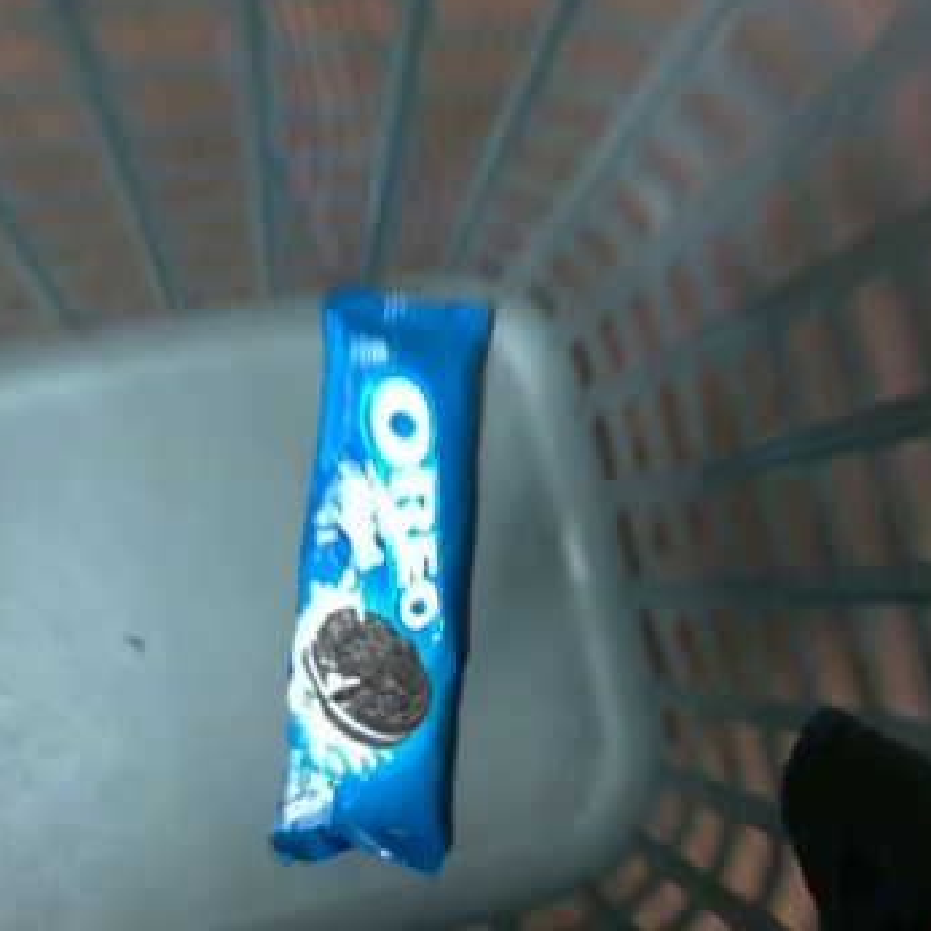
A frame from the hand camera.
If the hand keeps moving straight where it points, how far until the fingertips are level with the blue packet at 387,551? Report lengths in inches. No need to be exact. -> 8 in.
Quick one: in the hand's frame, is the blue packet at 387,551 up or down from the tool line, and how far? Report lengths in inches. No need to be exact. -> Down: 4 in.
